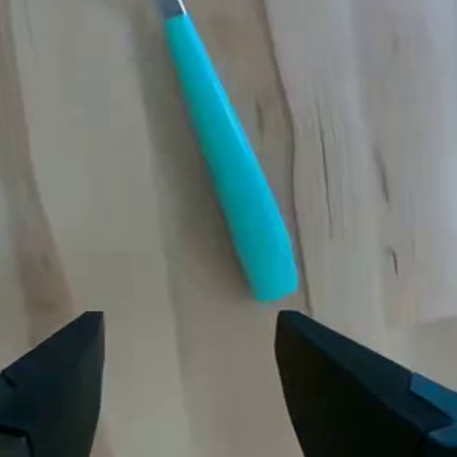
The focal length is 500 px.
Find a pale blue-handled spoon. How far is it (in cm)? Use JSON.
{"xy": [246, 202], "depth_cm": 18.0}
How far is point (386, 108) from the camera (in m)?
0.201
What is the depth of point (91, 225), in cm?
18.5
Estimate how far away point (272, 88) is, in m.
0.194
